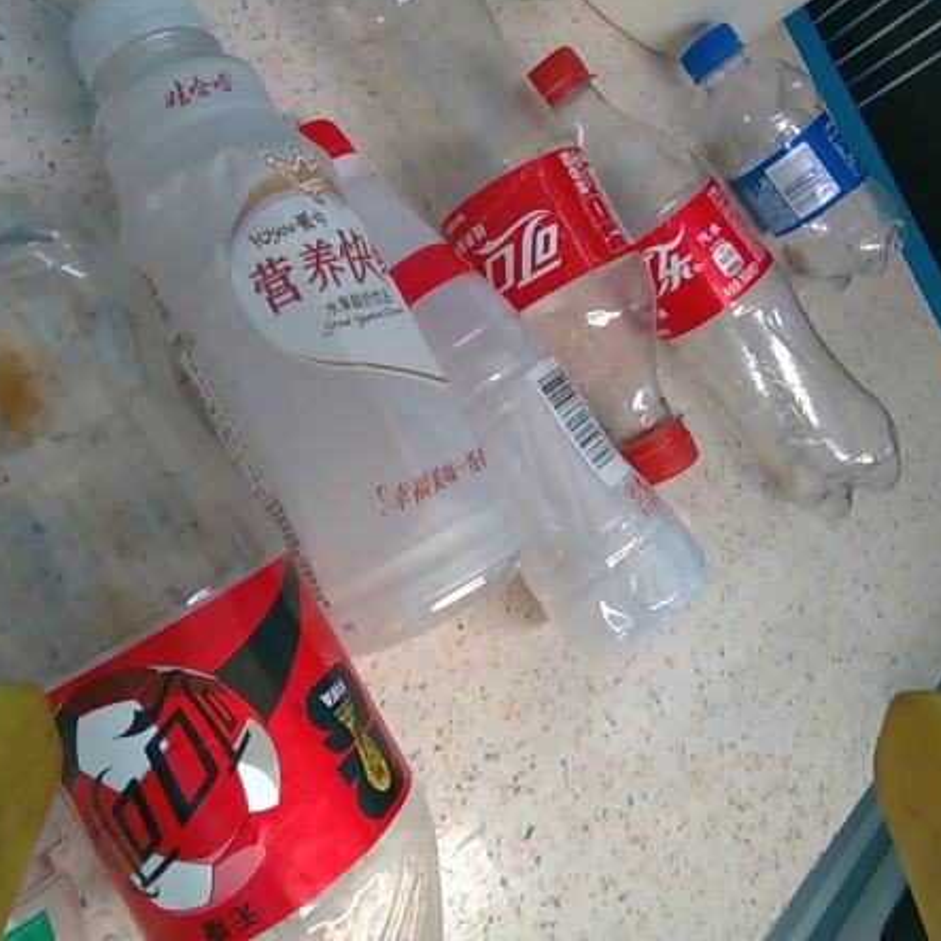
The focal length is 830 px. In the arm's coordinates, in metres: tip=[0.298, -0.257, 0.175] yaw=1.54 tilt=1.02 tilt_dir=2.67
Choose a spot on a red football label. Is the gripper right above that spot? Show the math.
Red football label: pixel (232, 772)
Spot straight below the gripper: (198, 752)
Gap right in the image ≈ 0.007 m
Gap up in the image ≈ -0.003 m
Image right, in the arm's axes = (cos(yaw), sin(yaw)) = (cos(1.54), sin(1.54)) = (0.031, 1.000)
Image up, in the arm's axes = (-sin(yaw), cos(yaw)) = (-1.000, 0.031)
Move = gap right × image right + gap up × image up = 0.007 × (0.031, 1.000) + (-0.003) × (-1.000, 0.031) = (0.003, 0.007) m
Goal = tip + move = (0.298, -0.257) + (0.003, 0.007) = (0.301, -0.250) m
Distance to move = √(0.003² + 0.007²) = 0.008 m
Lined up (within 0.02 m)? 0.008 < 0.02, so yes
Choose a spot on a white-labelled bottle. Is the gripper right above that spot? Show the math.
White-labelled bottle: pixel (243, 230)
Spot straight below the gripper: (198, 752)
Gap right in the image ≈ -0.005 m (measured in the arm's xy plane; from this camera angle, the point appears right of the landing spot)
Gap up in the image ≈ 0.126 m
Image right, in the arm's axes = (cos(yaw), sin(yaw)) = (cos(1.54), sin(1.54)) = (0.031, 1.000)
Image up, in the arm's axes = (-sin(yaw), cos(yaw)) = (-1.000, 0.031)
Move = gap right × image right + gap up × image up = -0.005 × (0.031, 1.000) + 0.126 × (-1.000, 0.031) = (-0.126, -0.001) m
Goal = tip + move = (0.298, -0.257) + (-0.126, -0.001) = (0.172, -0.258) m
Distance to move = √((-0.126)² + (-0.001)²) = 0.126 m
Lined up (within 0.02 m)? 0.126 ≥ 0.02, so no
